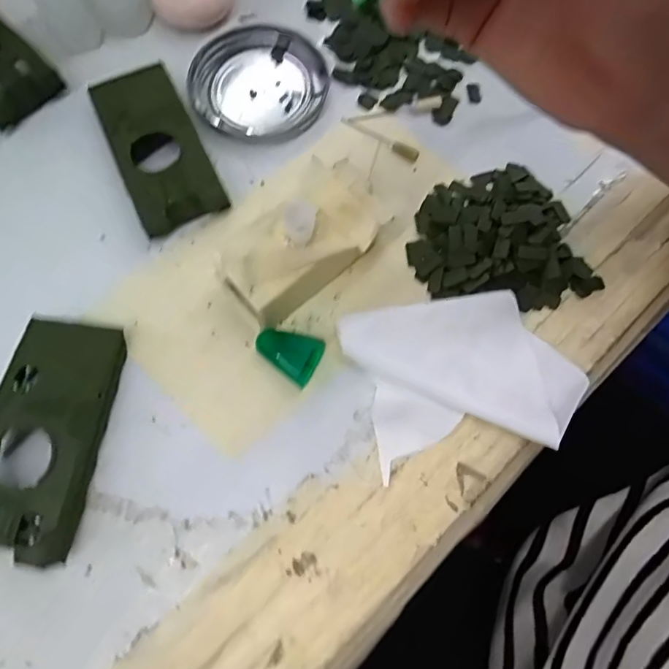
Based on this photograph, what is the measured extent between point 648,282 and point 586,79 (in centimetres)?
14.2

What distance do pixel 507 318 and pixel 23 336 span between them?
0.233 meters

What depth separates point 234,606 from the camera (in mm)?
211

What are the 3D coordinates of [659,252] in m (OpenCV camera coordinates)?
(0.169, -0.043, 0.260)

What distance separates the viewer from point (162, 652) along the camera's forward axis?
0.667 ft

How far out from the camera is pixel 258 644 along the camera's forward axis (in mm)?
206

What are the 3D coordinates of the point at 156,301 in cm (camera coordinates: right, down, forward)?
(-9.1, -1.7, 25.5)

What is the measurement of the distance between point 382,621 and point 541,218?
20.7 centimetres

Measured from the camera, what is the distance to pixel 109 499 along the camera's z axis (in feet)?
0.741

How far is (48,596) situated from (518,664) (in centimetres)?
27.4

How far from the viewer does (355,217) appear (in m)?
0.228

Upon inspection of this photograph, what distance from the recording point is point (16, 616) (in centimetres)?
21.2

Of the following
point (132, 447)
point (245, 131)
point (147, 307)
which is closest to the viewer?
point (132, 447)

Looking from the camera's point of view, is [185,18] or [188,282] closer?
[188,282]

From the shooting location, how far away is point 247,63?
298mm

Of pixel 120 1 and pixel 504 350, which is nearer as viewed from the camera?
pixel 504 350

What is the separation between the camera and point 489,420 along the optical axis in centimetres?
23.1

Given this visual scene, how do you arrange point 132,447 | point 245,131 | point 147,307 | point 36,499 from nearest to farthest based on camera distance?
point 36,499 → point 132,447 → point 147,307 → point 245,131

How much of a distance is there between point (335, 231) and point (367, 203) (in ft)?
0.068

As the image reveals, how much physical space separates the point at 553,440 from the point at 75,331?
22.9 centimetres

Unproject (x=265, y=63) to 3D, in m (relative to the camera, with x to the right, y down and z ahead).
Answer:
(-0.041, -0.163, 0.299)

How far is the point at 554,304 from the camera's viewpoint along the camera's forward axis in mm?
252

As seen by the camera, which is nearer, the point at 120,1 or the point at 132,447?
the point at 132,447
